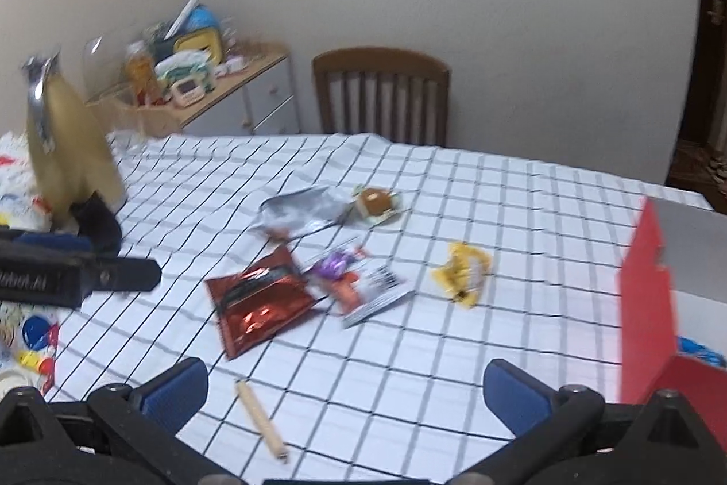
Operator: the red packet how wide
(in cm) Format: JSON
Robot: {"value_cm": 9.2}
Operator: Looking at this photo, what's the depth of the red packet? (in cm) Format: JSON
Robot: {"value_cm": 39.2}
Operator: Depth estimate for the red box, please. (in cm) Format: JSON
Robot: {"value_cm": 27.0}
